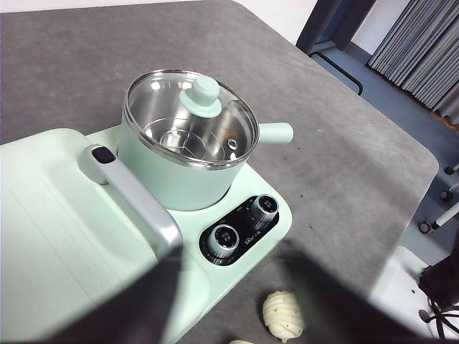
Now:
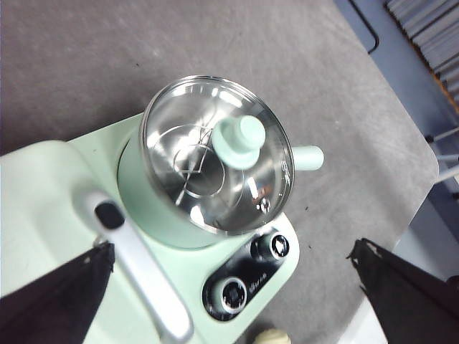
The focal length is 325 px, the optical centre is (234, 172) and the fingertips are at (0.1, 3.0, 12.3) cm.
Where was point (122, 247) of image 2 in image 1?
[114, 176]
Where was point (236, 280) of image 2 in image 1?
[227, 227]
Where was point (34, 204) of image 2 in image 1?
[48, 163]
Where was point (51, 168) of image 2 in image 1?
[61, 142]
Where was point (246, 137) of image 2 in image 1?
[203, 87]
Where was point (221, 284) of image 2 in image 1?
[214, 229]
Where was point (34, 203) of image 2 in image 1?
[48, 162]
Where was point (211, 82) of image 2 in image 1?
[175, 76]
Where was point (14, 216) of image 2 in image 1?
[33, 171]
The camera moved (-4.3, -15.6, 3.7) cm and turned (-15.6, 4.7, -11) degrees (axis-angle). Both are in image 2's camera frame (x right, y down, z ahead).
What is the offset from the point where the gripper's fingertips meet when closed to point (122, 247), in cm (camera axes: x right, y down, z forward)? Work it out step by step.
In image 1: (114, 176)
Lens distortion: small
Corrected for the turn = (114, 176) rotated by (15.6, -4.7, 11) degrees = (87, 56)
Disparity in y = 56 − 247 = -191 px
Pixels from centre = 56 − 172 = -116 px
Depth = (focal length × move down − pixels from centre × move ahead) / disparity = (325 × (-15.6) − (-116) × 3.7) / (-191) = (-5070 − (-429.2)) / (-191) = -4640.8 / (-191) = 24.3 cm
Right of the camera = (x − centre x) × depth / focal length = (122 − 234) × 24.3 / 325 = -8.4 cm
Down from the camera = (y − centre y) × depth / focal length = (247 − 172) × 24.3 / 325 = 5.6 cm
From the fingertips = (right, down, depth) − fingertips = (-8.4, 5.6, 24.3) − (0.1, 3.0, 12.3) = (-8.5, 2.6, 12.0) cm
Is that point where the fingertips would close? no
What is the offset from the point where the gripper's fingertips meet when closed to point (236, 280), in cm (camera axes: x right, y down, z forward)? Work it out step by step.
In image 1: (227, 227)
Lens distortion: small
Corrected for the turn = (227, 227) rotated by (15.6, -4.7, 11) degrees = (199, 133)
Disparity in y = 133 − 280 = -147 px
Pixels from centre = 133 − 172 = -39 px
Depth = (focal length × move down − pixels from centre × move ahead) / disparity = (325 × (-15.6) − (-39) × 3.7) / (-147) = (-5070 − (-144.3)) / (-147) = -4925.7 / (-147) = 33.5 cm
Right of the camera = (x − centre x) × depth / focal length = (236 − 234) × 33.5 / 325 = 0.2 cm
Down from the camera = (y − centre y) × depth / focal length = (280 − 172) × 33.5 / 325 = 11.1 cm
From the fingertips = (right, down, depth) − fingertips = (0.2, 11.1, 33.5) − (0.1, 3.0, 12.3) = (0.1, 8.1, 21.2) cm
Is that point where the fingertips would close? no
